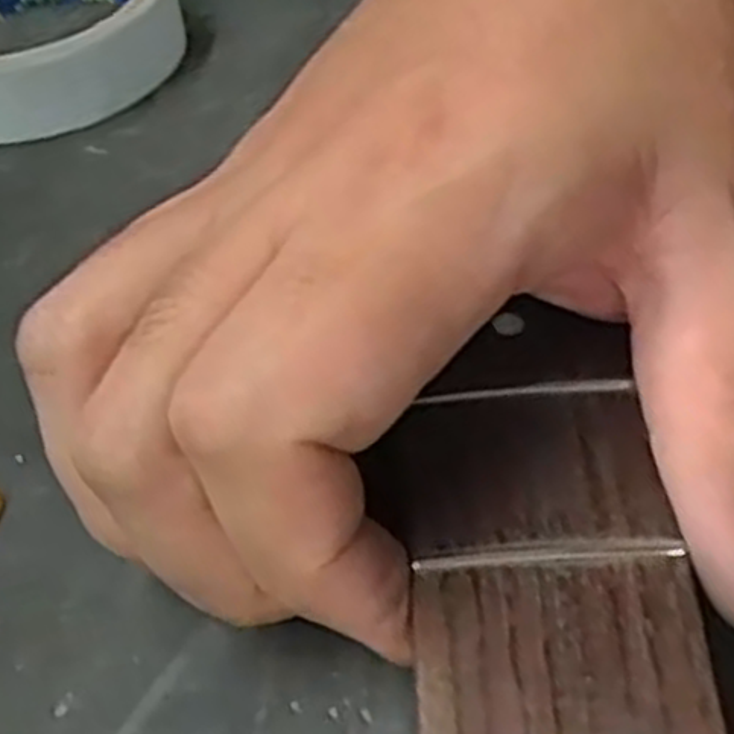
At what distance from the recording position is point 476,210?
0.168 metres

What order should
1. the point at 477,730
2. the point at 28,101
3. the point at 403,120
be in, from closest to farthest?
the point at 477,730
the point at 403,120
the point at 28,101

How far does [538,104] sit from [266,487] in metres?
0.071

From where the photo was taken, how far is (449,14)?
0.194 m

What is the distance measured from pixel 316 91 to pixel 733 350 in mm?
83

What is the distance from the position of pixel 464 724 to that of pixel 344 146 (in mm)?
86

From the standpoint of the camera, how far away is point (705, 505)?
17.3 centimetres

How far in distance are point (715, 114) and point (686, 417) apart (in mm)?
50

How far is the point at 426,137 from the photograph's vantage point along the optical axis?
17.4 cm

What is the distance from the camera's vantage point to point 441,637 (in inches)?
6.54

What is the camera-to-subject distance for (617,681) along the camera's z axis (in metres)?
0.158

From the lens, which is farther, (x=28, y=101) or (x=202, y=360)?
(x=28, y=101)

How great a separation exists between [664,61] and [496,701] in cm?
10.3

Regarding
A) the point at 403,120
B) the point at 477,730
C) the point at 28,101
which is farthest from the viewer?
the point at 28,101

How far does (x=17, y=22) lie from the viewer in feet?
1.265

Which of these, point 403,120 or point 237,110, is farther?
point 237,110

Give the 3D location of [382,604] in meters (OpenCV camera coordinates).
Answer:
(0.002, 0.034, 0.168)

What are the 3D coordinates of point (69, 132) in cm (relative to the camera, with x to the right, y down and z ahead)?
(-8.4, -6.6, 32.5)

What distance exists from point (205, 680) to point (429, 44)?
11.2 cm

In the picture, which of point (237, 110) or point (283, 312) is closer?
point (283, 312)

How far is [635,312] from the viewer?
193 mm

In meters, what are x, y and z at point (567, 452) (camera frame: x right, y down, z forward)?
(0.032, 0.014, 0.188)

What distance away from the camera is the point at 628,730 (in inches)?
6.04
